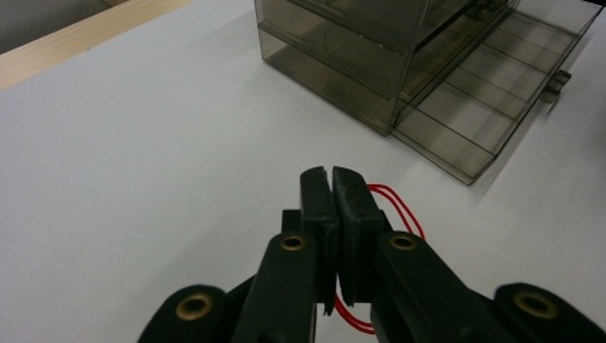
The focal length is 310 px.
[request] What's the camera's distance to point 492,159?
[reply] 22 cm.
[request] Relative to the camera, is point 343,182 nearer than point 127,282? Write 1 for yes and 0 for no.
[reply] 1
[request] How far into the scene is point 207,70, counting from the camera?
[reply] 28 cm.
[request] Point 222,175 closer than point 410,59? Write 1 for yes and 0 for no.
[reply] 0
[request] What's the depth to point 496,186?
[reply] 21 cm.
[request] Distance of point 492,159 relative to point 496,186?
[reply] 2 cm.
